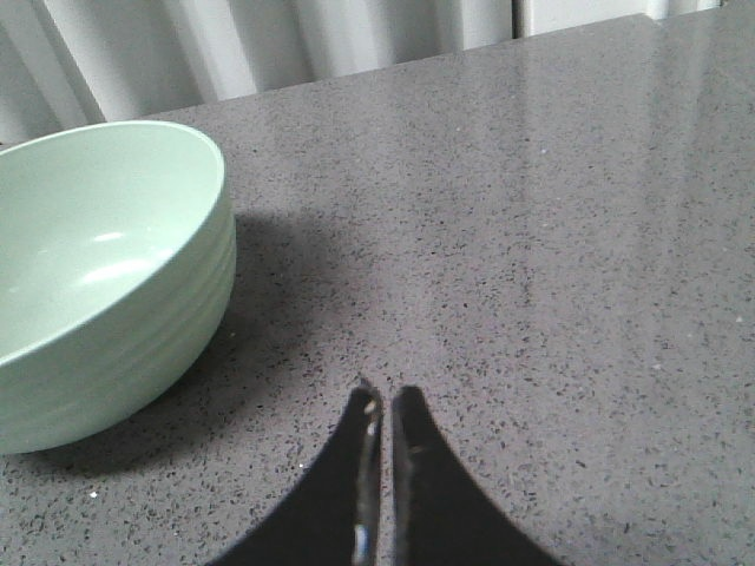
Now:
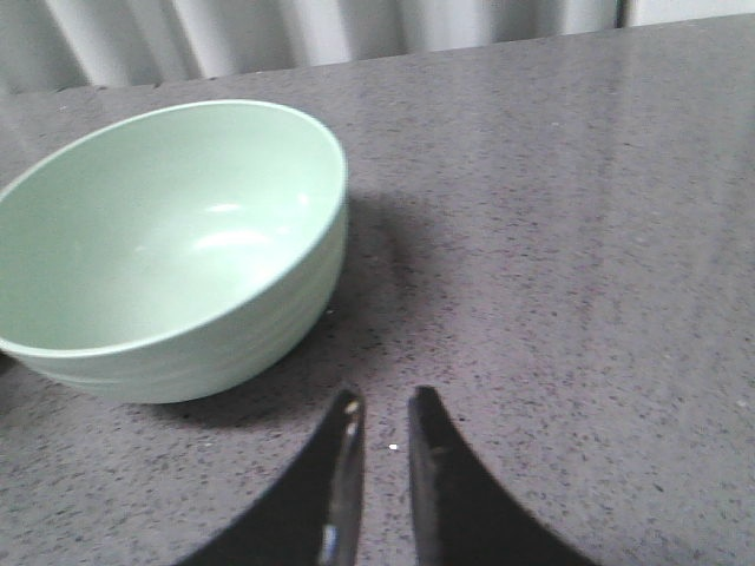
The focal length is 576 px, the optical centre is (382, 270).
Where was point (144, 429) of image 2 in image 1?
[20, 488]
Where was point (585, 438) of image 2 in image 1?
[503, 424]
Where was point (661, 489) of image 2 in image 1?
[583, 465]
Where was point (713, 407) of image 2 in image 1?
[629, 375]
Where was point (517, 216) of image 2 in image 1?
[424, 217]
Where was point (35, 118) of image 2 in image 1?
out of view
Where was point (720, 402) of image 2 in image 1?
[635, 369]
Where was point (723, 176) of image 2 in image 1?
[620, 157]
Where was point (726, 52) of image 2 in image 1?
[614, 49]
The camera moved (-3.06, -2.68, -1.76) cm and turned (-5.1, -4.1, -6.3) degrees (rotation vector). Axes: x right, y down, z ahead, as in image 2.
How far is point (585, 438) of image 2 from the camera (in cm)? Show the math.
Same point in image 1: (503, 424)
Lens distortion: small
With the camera's turn undone = (503, 424) rotated by (5.1, 4.1, 6.3) degrees = (529, 387)
Shift in x = 529 - 585 = -56 px
Pixels from centre = 529 - 382 = 147 px
Depth = (focal length * move right - pixels from centre * move ahead) / shift = (576 * (-3.06) - 147 * (-1.76)) / (-56) = (-1762.56 - (-258.72)) / (-56) = -1503.84 / (-56) = 26.9 cm
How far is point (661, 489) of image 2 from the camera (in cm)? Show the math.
Same point in image 1: (583, 465)
Lens distortion: small
With the camera's turn undone = (583, 465) rotated by (5.1, 4.1, 6.3) degrees = (604, 437)
Shift in x = 604 - 661 = -57 px
Pixels from centre = 604 - 382 = 222 px
Depth = (focal length * move right - pixels from centre * move ahead) / shift = (576 * (-3.06) - 222 * (-1.76)) / (-57) = (-1762.56 - (-390.72)) / (-57) = -1371.84 / (-57) = 24.1 cm
